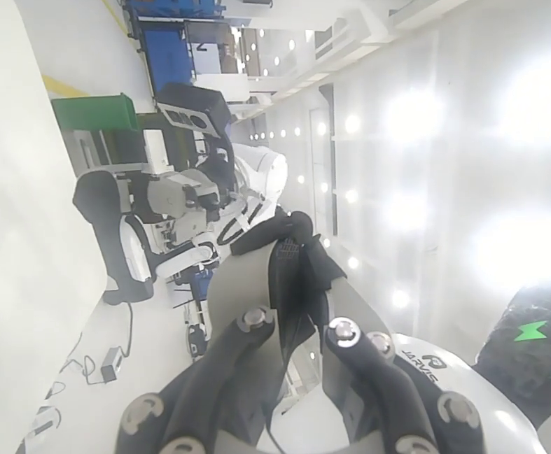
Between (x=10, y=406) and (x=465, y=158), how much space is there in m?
4.824

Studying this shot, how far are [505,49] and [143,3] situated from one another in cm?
530.2

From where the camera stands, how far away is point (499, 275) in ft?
12.144

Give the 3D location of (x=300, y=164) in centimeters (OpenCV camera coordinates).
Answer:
(69.2, -150.1, 789.8)

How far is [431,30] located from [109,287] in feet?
17.274

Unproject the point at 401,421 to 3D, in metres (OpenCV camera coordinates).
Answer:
(0.027, 0.042, 0.061)

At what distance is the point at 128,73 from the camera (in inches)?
200.01

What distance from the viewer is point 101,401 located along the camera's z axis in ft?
7.082

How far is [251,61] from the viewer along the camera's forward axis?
282.80 inches

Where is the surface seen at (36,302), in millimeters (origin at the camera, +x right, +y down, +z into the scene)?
(-358, 119, 508)

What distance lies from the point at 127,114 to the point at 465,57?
13.562 feet

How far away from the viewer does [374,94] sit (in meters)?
5.770

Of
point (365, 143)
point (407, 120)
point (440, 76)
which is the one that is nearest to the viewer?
point (440, 76)

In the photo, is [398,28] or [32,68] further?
[398,28]

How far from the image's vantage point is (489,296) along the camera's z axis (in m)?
3.847

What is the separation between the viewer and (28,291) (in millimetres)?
496

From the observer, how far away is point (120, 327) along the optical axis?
277.7cm

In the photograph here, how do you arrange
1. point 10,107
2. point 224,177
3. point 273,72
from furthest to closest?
point 273,72 → point 10,107 → point 224,177

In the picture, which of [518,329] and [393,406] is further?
[518,329]

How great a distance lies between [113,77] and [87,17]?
25.67 inches

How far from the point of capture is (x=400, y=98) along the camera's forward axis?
5.196 metres

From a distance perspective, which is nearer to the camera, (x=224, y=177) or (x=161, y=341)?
(x=224, y=177)

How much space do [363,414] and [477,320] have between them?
5036 mm
